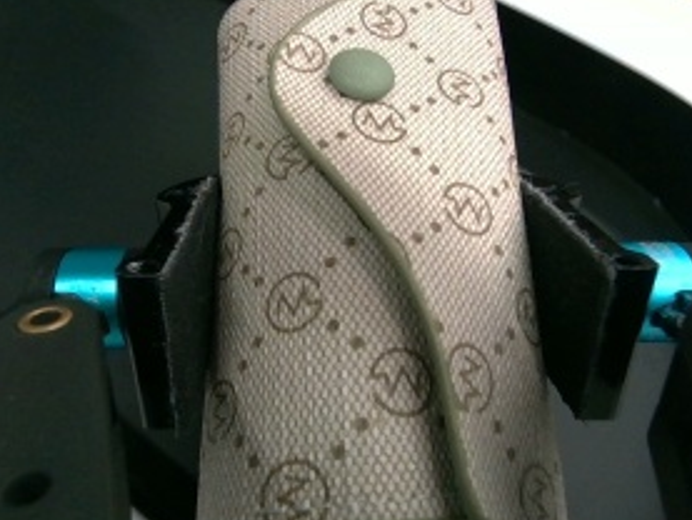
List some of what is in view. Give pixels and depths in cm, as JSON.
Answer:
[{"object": "patterned pouch", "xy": [378, 273], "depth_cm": 7.6}]

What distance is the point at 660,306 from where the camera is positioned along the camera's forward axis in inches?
3.20

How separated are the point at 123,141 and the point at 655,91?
14.4 centimetres

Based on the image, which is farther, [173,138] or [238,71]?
[173,138]

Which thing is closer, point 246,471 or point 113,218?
point 246,471

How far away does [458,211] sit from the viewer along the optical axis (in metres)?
0.081

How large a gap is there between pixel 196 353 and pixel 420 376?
33mm

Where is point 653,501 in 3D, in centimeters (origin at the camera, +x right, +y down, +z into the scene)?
(6.6, 5.2, 12.1)

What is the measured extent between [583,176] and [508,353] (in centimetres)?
10.0

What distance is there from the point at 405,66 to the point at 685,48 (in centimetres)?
18.1

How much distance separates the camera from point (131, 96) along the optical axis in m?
0.159

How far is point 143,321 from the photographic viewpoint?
7.0cm

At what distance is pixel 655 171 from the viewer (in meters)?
0.152

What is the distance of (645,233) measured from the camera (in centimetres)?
15.2

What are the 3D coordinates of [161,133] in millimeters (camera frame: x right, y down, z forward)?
(-54, -37, 154)

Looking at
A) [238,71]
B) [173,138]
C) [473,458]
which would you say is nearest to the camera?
[473,458]

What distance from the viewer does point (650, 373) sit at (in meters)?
0.129

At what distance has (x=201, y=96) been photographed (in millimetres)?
162
